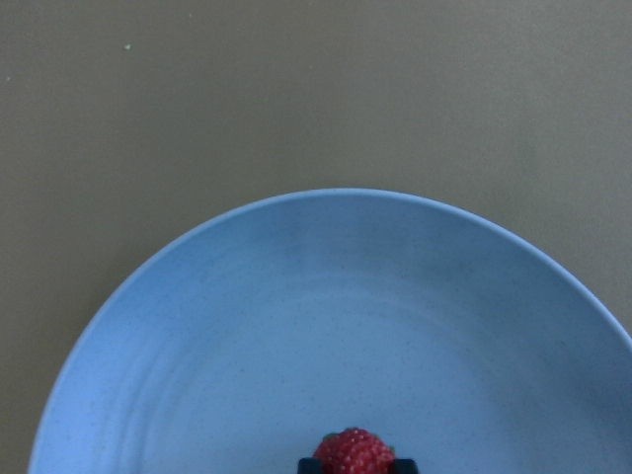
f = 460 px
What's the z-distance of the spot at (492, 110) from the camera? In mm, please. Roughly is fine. Somewhere near 201 millimetres.
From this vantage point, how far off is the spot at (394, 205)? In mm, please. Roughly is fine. Estimated at 170 millimetres.
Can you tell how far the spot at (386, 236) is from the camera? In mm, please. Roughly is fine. It's roughly 178 millimetres from the lens.
